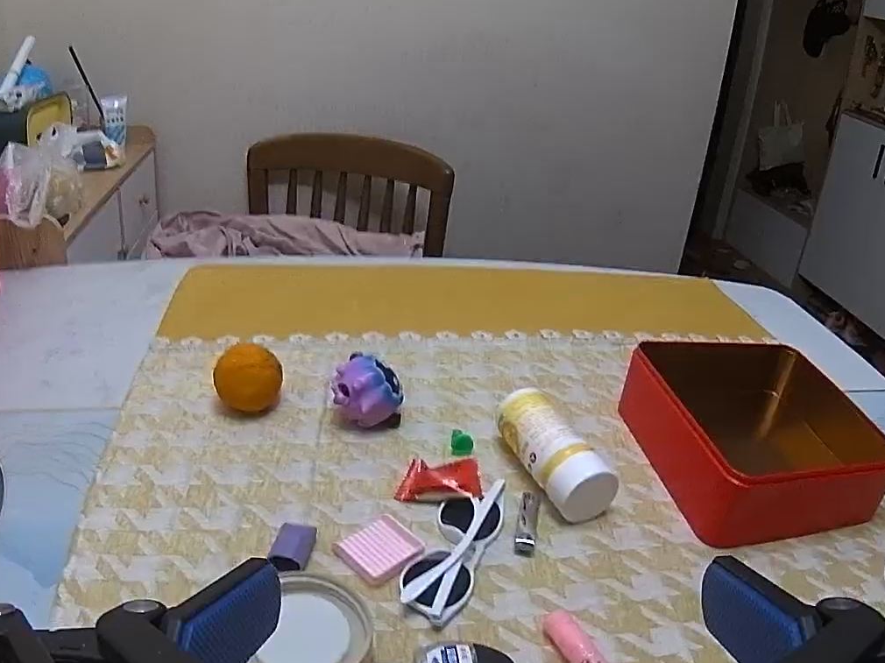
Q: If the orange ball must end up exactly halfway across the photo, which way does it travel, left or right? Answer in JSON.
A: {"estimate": "right"}
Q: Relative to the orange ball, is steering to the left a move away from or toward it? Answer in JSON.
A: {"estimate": "toward"}
